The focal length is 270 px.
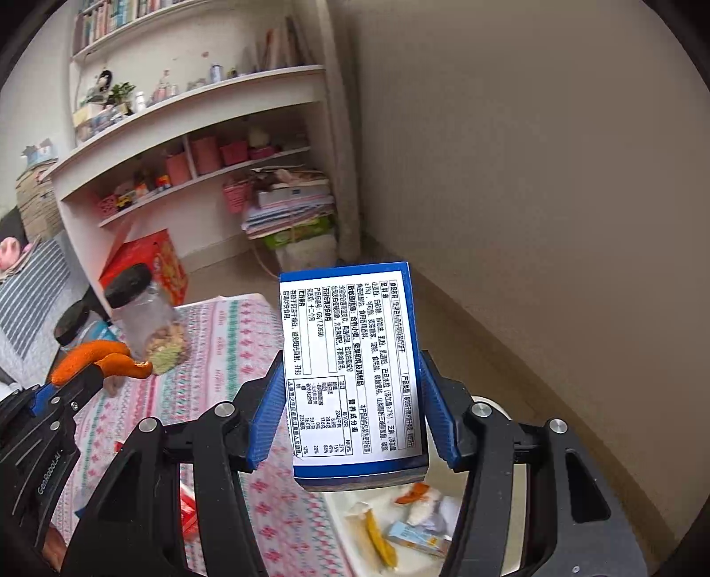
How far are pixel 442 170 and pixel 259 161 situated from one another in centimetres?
69.9

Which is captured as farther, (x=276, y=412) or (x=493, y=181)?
(x=493, y=181)

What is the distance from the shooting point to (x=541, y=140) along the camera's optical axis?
321mm

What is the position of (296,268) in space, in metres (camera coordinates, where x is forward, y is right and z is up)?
(0.938, -0.205, 0.074)

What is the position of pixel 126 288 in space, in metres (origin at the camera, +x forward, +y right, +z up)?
(0.283, -0.321, 0.002)

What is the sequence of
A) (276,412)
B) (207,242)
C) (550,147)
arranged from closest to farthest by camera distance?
(276,412)
(550,147)
(207,242)

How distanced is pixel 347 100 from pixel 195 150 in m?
0.590

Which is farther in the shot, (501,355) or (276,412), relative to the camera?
(501,355)

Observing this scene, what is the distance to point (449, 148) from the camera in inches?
20.86

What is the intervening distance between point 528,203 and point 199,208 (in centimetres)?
123.3

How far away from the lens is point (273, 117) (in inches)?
36.72

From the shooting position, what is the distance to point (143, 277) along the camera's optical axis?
308 mm

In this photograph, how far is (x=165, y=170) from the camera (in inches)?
32.94

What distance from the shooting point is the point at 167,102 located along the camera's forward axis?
1.525 feet

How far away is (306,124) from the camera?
3.047 feet

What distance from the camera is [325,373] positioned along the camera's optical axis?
102mm

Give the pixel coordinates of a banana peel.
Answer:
(377, 539)

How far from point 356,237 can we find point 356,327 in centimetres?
88.6

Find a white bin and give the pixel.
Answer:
(518, 510)
